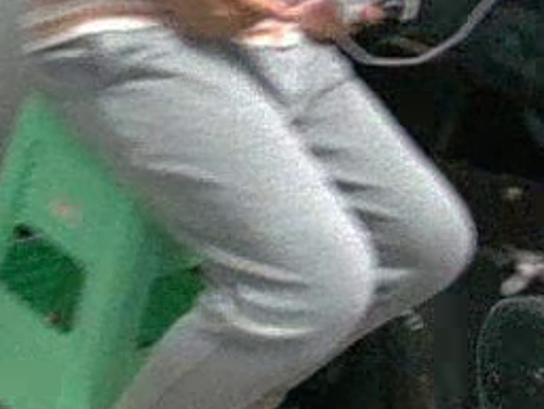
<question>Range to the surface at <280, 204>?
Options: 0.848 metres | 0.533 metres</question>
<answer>0.848 metres</answer>
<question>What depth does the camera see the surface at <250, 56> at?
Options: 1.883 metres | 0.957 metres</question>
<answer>0.957 metres</answer>
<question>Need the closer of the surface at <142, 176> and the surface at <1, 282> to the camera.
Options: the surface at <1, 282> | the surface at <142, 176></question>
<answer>the surface at <142, 176></answer>
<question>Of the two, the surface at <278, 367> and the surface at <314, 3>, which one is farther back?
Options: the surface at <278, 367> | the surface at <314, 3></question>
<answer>the surface at <314, 3></answer>
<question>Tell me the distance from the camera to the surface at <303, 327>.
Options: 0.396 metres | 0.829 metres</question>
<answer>0.829 metres</answer>
